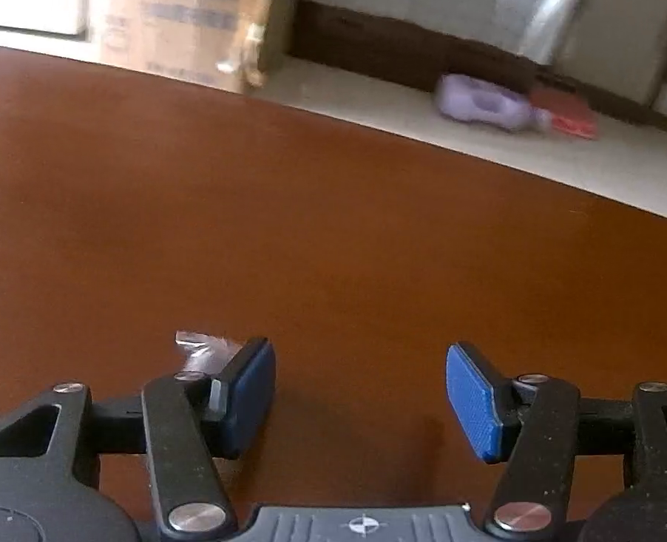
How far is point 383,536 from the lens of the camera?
5.5 centimetres

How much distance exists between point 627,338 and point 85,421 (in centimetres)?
22.5

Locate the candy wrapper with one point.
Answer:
(204, 344)

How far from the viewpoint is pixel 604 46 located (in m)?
1.70

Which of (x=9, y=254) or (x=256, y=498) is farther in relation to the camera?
(x=9, y=254)

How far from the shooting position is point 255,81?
128.8 centimetres

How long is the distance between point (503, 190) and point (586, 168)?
1299mm

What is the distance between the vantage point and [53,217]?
22.1 cm

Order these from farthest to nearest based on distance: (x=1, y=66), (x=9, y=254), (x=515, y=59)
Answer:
1. (x=515, y=59)
2. (x=1, y=66)
3. (x=9, y=254)

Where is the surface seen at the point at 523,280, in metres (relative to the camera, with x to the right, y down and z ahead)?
(0.087, 0.005, 0.244)

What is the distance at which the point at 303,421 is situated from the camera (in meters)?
0.17

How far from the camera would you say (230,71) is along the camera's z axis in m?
1.24

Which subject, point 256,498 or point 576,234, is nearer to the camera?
point 256,498

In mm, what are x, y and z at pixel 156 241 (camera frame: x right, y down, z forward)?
(-74, -11, 223)

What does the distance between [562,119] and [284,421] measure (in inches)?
62.55

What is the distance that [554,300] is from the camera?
0.24 m

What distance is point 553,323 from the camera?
0.23 meters

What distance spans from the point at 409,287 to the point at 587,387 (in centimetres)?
8.5
